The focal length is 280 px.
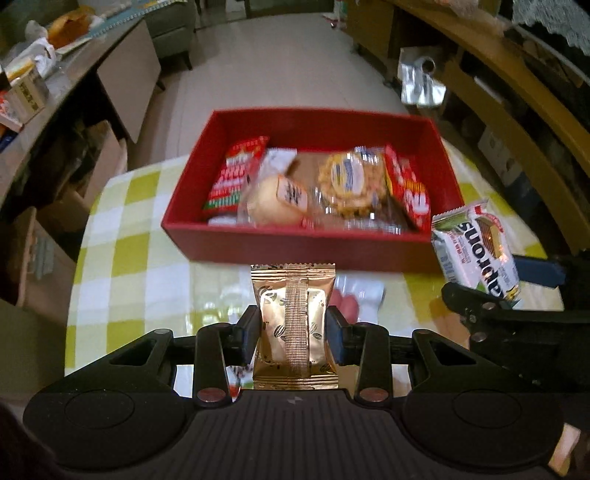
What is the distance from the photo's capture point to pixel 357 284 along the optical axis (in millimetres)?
256

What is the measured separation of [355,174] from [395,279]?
118 millimetres

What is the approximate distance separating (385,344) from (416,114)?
934 mm

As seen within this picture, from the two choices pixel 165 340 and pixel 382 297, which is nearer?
pixel 165 340

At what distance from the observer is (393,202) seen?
0.944 ft

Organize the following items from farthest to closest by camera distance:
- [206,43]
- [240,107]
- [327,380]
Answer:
1. [206,43]
2. [240,107]
3. [327,380]

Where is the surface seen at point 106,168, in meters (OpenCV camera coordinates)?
(-0.434, -0.188, 0.513)

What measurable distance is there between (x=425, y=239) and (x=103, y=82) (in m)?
0.725

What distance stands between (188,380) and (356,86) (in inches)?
41.99

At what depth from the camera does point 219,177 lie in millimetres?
313

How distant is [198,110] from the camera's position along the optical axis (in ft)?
2.856

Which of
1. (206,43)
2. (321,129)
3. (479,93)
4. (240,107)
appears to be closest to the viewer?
(321,129)

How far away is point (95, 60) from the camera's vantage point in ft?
1.324

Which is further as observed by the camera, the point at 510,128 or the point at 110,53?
the point at 110,53

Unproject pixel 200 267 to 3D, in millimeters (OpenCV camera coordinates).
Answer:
(-98, 18, 279)

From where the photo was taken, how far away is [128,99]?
0.601 m

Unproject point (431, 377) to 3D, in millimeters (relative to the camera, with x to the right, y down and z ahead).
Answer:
(37, 34, 62)

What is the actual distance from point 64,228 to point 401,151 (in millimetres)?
645

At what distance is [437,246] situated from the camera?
157mm

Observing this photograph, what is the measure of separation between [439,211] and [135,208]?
37.7 cm

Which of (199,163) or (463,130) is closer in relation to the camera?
(199,163)

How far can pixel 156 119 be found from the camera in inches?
34.34

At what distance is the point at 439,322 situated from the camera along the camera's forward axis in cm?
23.8
